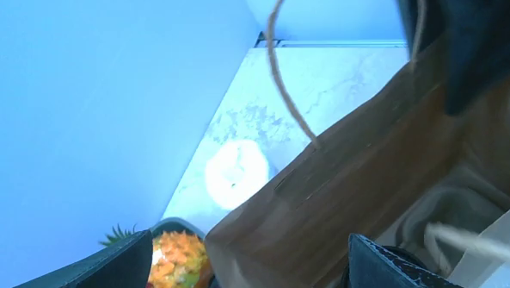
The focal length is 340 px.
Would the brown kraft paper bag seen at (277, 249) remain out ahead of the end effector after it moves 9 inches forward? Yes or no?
No.

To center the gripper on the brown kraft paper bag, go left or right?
Right.

